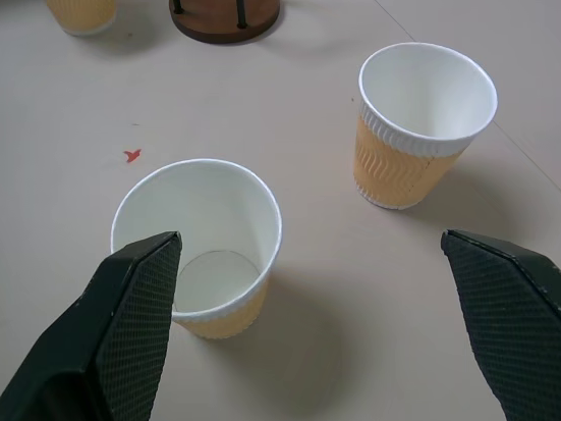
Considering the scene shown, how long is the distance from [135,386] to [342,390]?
17.4 centimetres

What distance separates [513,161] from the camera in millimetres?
298

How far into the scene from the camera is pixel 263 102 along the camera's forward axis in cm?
32.2

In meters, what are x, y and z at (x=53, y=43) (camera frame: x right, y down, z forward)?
(-0.202, -0.148, 0.352)

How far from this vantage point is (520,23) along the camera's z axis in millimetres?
376

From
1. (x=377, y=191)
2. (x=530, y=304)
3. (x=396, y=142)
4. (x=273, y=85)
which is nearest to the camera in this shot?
(x=530, y=304)

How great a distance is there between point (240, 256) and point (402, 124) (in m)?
0.14

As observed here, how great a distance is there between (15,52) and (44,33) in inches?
1.23

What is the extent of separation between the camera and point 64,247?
25.6 centimetres

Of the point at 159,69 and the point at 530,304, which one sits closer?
the point at 530,304

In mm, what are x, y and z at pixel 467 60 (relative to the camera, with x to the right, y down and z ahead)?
(107, -86, 233)

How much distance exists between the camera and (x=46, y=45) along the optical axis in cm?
35.0

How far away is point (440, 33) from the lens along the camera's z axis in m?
0.37

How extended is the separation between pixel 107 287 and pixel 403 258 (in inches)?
8.62

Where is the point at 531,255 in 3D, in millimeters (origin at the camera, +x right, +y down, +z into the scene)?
(48, 9, 79)

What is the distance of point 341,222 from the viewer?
0.27 meters

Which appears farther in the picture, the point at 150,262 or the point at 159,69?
the point at 159,69

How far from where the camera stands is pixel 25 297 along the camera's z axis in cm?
24.1

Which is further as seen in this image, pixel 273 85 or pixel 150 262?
pixel 273 85

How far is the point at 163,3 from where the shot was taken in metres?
0.38

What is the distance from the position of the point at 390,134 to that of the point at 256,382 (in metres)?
0.15

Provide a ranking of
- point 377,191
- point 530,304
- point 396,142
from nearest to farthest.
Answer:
point 530,304
point 396,142
point 377,191

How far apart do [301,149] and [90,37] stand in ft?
0.73
